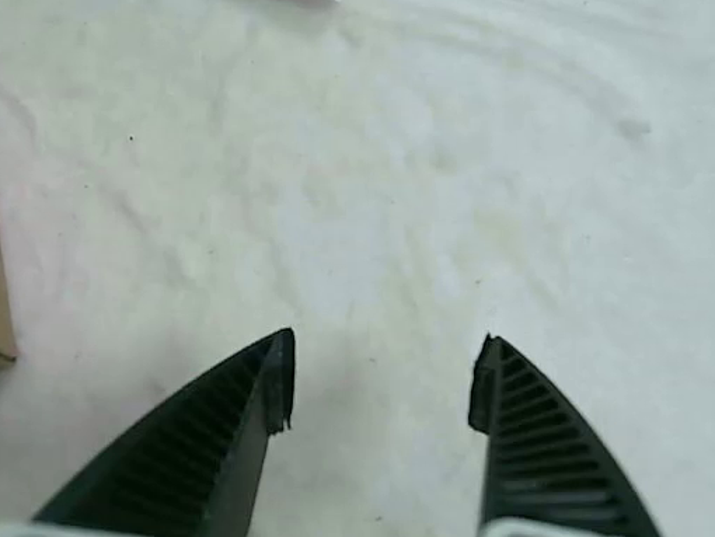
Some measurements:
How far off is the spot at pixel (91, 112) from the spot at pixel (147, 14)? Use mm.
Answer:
My estimate is 41 mm.
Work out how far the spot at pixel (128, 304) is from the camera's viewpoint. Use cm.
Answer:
17.7 cm.
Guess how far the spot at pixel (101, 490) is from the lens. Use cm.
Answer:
Approximately 8.5 cm.
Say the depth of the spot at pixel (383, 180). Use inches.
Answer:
It's roughly 7.7 in from the lens.
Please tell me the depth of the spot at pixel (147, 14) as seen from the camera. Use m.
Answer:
About 0.211 m.
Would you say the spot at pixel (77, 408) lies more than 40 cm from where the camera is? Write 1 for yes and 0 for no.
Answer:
0
